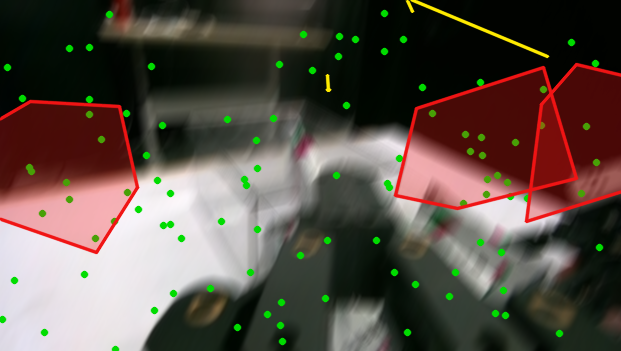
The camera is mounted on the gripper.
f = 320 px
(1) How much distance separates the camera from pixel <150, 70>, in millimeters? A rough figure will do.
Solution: 1590 mm
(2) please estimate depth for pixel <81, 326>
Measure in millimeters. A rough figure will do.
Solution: 243 mm
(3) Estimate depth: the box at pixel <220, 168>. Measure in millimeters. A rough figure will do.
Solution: 276 mm
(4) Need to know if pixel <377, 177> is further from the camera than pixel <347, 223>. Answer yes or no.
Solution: Yes
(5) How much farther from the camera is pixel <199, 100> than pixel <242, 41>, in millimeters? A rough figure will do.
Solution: 338 mm
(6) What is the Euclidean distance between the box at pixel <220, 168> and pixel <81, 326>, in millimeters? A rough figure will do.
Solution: 162 mm
